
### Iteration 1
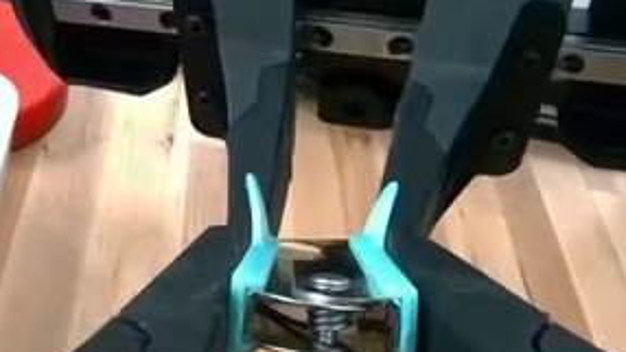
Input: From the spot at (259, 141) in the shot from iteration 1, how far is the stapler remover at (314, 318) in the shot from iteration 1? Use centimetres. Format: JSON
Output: {"result_cm": 5.8}

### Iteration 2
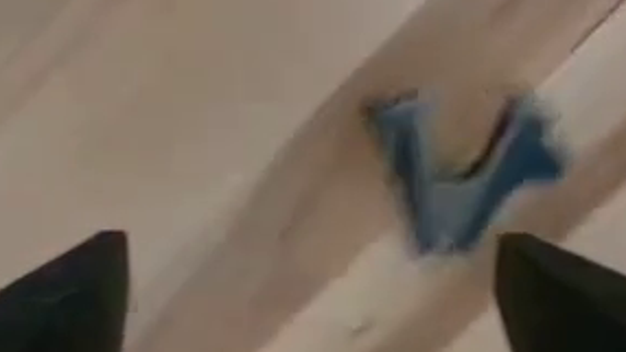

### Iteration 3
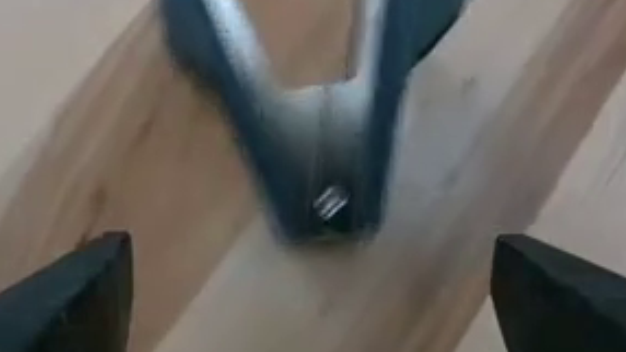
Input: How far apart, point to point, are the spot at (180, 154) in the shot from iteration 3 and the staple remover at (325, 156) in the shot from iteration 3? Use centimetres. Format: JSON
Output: {"result_cm": 3.0}
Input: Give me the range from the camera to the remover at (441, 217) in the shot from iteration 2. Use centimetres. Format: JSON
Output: {"result_cm": 22.0}
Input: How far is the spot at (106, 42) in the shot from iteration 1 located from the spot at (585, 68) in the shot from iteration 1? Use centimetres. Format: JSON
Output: {"result_cm": 13.1}
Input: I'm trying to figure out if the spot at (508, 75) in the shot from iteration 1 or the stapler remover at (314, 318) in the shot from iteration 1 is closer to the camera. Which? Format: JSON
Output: {"result": "stapler remover at (314, 318) in the shot from iteration 1"}
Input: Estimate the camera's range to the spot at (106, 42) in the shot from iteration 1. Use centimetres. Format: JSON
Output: {"result_cm": 20.6}
